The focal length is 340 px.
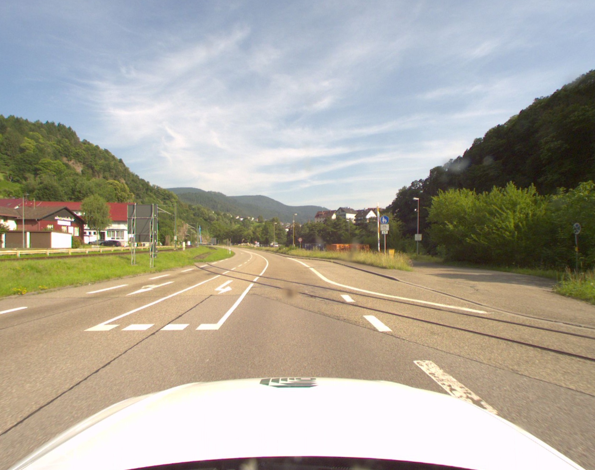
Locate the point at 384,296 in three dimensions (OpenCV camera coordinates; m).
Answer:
(2.57, 1.82, 10.34)

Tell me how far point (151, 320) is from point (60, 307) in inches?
142

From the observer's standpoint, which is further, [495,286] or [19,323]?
[495,286]

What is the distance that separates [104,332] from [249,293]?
549 centimetres

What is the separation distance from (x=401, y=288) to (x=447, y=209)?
2130 cm

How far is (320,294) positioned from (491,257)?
2432 cm

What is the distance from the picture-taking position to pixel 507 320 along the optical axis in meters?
6.96

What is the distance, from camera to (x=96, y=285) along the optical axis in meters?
14.4

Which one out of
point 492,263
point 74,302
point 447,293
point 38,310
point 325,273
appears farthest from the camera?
point 492,263

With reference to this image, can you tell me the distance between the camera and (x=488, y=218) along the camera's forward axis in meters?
28.2

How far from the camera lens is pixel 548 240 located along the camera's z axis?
24.3 meters

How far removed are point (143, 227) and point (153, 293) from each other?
16.1 meters

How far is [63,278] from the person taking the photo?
1465 centimetres

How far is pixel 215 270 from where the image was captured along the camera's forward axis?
2370 cm

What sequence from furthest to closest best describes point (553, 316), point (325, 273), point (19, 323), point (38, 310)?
point (325, 273) → point (38, 310) → point (553, 316) → point (19, 323)

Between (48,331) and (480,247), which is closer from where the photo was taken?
(48,331)

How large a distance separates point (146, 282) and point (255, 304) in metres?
9.26

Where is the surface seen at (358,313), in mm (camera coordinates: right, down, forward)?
(1296, 1694, 7481)

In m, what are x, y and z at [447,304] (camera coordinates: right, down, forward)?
(3.78, 1.76, 8.87)

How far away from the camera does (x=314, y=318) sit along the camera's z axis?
698cm

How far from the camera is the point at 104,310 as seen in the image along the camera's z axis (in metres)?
8.09

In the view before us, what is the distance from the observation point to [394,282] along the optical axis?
14.3 m

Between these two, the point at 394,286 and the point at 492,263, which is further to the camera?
the point at 492,263
